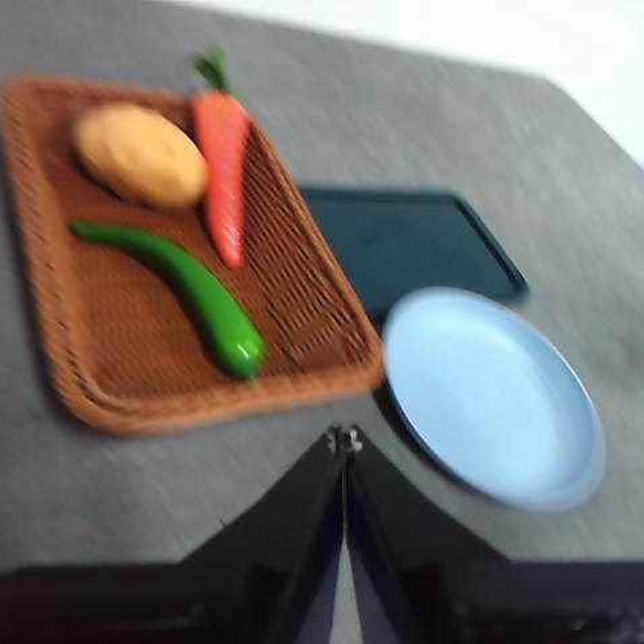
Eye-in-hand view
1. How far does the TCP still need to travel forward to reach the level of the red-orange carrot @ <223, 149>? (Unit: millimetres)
363 mm
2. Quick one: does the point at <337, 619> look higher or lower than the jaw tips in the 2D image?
Lower
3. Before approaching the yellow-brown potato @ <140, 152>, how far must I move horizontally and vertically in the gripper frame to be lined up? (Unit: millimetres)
141 mm left, then 34 mm up
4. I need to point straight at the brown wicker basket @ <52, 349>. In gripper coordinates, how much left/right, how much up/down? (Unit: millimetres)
143 mm left, then 46 mm down
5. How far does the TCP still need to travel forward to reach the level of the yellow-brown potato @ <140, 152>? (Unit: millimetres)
322 mm
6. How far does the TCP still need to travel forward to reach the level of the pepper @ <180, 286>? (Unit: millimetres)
271 mm
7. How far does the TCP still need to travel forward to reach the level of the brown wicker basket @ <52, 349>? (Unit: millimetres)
163 mm
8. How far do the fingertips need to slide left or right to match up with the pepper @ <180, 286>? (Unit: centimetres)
10.8 cm left
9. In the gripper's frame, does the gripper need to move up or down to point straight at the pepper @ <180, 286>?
Down
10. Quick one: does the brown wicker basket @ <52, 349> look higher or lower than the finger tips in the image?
Higher
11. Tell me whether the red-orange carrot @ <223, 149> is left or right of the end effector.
Left
